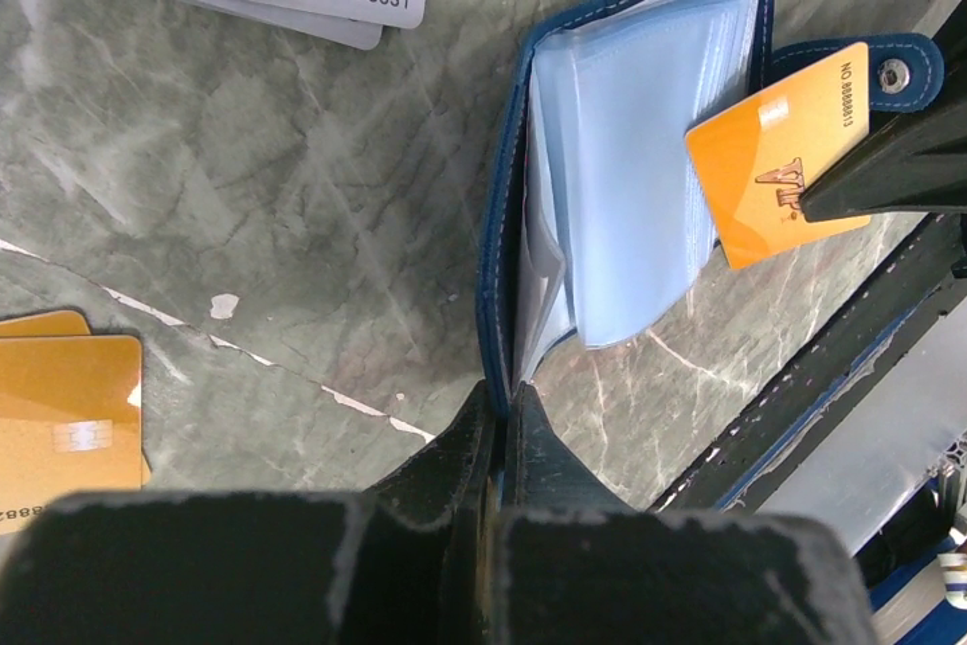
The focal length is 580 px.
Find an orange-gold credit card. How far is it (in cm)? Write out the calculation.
Location: (763, 148)
Edge pixels: (704, 190), (867, 132)
Size in the image = sqrt((867 - 704)^2 + (190 - 132)^2) = 173 px
True size ≈ 5.5 cm
Distance from the camera = focal length * true size / size in the image = 580 * 5.5 / 173 = 18.4 cm
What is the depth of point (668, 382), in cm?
26.3
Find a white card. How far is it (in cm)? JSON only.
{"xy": [359, 34], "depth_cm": 11.8}
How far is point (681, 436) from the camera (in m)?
0.299
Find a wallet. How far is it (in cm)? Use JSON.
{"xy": [633, 67], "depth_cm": 14.4}
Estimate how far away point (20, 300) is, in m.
0.114
